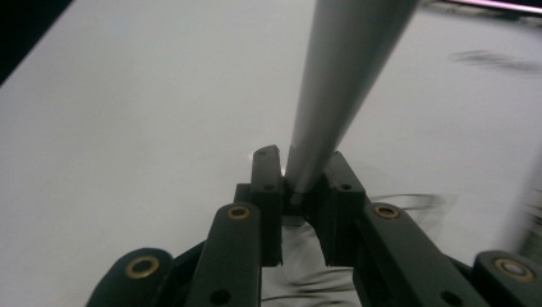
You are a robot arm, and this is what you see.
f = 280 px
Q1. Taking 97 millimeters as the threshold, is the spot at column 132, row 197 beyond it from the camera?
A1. yes

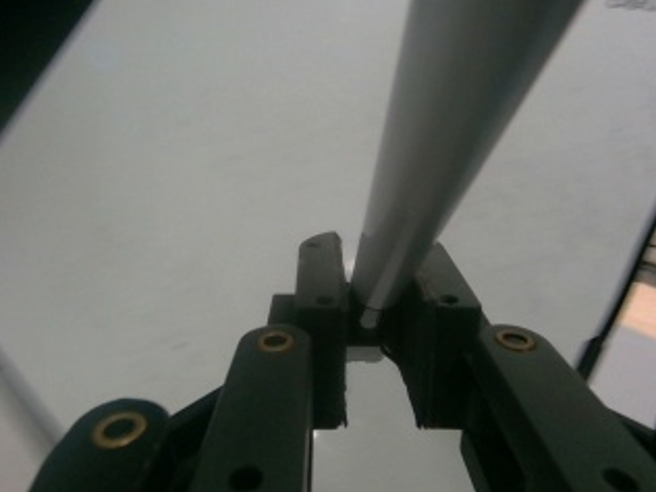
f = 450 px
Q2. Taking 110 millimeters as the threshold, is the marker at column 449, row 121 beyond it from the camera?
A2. no

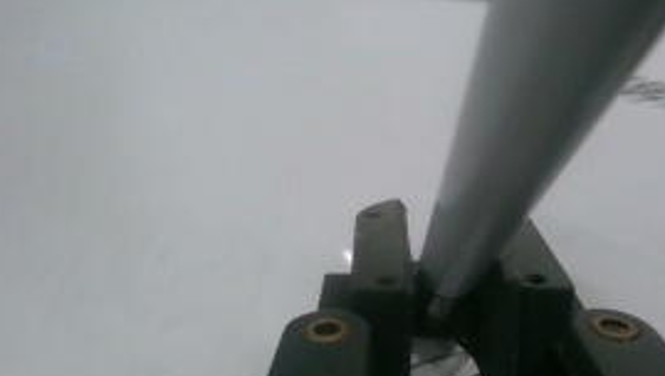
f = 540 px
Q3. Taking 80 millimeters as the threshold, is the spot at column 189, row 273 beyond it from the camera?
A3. yes

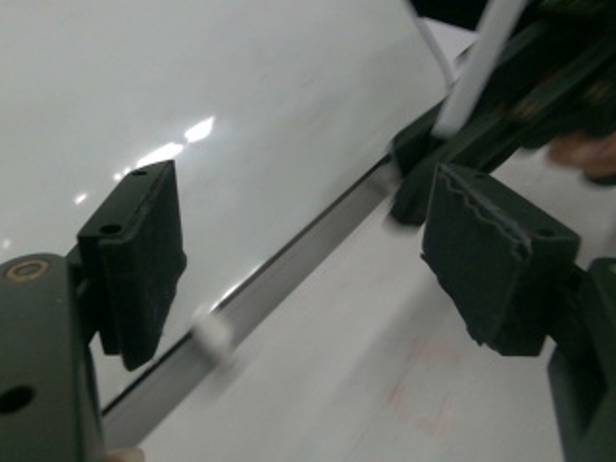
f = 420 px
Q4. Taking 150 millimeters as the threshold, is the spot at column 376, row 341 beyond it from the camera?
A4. yes

